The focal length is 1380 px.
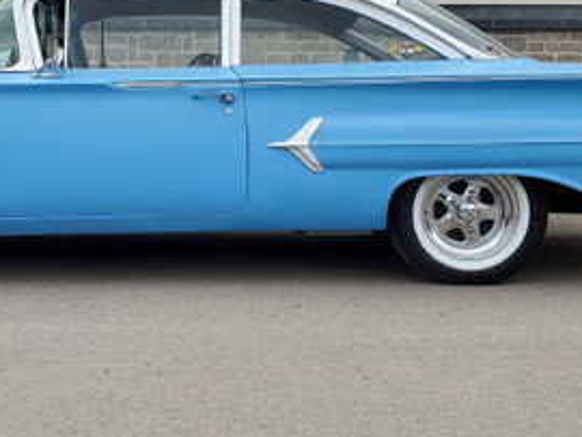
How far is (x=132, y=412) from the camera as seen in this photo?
4.15 m

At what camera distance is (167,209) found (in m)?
6.17

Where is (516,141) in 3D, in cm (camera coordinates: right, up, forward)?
(99, 34, 614)

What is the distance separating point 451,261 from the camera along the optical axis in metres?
6.31

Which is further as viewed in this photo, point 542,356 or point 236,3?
point 236,3

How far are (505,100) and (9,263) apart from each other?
256 centimetres

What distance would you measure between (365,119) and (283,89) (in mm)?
388

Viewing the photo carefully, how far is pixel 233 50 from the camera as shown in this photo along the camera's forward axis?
20.6 ft

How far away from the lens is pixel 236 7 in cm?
633

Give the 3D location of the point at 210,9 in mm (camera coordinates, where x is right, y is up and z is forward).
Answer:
(-374, 968, 6360)

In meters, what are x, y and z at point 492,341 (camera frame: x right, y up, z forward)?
(0.75, -0.45, 5.19)

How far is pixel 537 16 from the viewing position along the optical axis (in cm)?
1230

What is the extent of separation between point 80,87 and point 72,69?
0.13 m

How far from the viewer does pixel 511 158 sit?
6146 millimetres

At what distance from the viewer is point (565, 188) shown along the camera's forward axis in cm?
639

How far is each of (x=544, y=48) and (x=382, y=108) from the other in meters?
6.54

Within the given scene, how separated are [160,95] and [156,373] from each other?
6.01ft

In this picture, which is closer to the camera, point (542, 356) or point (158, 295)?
point (542, 356)

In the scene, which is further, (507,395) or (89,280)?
(89,280)

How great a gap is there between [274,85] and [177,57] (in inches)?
21.0

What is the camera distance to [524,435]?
396cm
